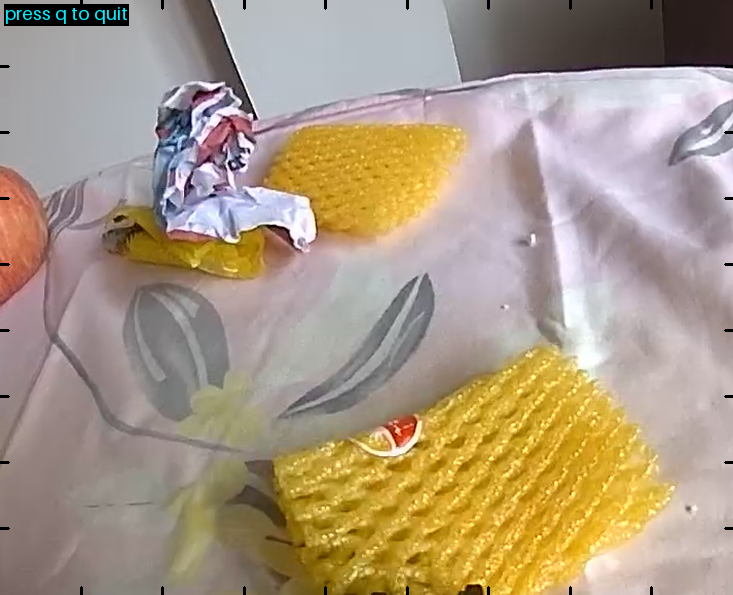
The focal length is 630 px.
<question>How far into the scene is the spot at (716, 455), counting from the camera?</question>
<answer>Roughly 132 mm.</answer>
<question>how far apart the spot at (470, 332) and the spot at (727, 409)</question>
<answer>Roughly 78 mm.</answer>
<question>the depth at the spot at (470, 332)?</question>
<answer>Roughly 187 mm.</answer>
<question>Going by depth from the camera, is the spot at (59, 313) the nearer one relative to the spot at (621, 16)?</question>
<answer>Yes.</answer>
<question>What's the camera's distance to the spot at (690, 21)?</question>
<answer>Roughly 654 mm.</answer>
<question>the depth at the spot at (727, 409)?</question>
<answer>Roughly 141 mm.</answer>
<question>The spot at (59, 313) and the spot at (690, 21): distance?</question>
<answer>Roughly 740 mm.</answer>
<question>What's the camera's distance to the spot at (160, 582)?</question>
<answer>Roughly 149 mm.</answer>
